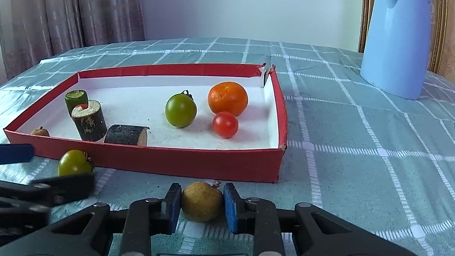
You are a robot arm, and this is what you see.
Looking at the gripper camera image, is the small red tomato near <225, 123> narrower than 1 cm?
No.
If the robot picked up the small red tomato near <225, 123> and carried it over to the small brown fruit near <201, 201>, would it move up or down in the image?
down
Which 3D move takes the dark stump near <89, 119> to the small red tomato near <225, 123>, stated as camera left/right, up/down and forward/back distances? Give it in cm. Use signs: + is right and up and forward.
[14.1, -0.5, 0.1]
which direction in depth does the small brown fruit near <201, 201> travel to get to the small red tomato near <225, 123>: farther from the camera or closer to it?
farther
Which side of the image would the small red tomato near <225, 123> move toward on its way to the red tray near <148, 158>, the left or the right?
left
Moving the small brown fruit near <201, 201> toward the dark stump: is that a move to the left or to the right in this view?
left
